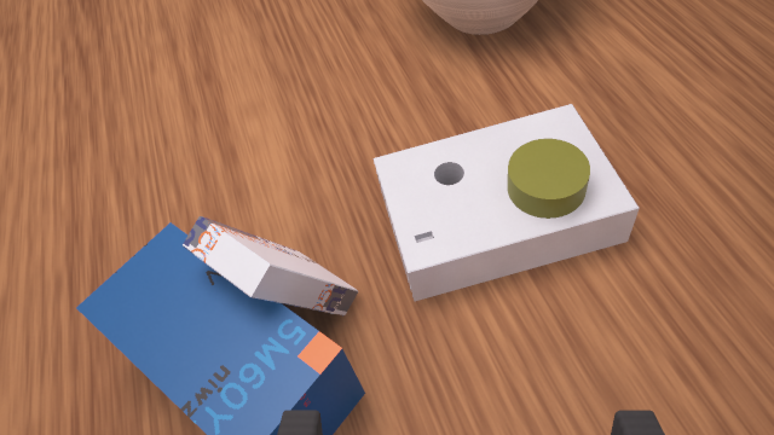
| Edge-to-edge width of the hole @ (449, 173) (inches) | 0.6 inches |
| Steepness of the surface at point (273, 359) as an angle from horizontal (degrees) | 0 deg |
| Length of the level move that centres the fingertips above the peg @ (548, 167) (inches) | 5.4 inches |
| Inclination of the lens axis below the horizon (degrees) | 53 deg |
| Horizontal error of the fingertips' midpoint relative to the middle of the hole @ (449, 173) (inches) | 5.6 inches |
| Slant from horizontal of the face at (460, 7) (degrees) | 63 deg |
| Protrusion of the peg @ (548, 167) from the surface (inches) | 0.6 inches |
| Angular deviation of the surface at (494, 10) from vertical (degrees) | 28 deg |
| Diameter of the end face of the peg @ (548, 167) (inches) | 1.4 inches |
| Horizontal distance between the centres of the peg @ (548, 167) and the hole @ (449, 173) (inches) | 1.8 inches |
